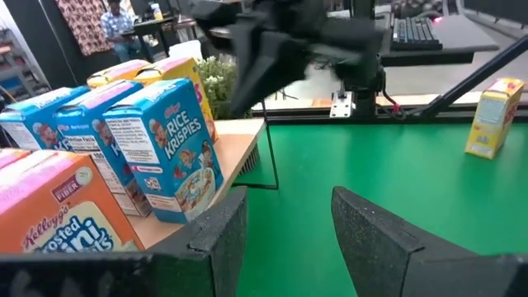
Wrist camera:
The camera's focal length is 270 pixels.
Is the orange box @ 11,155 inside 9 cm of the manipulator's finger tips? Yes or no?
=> no
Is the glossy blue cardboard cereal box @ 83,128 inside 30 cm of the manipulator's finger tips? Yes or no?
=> yes
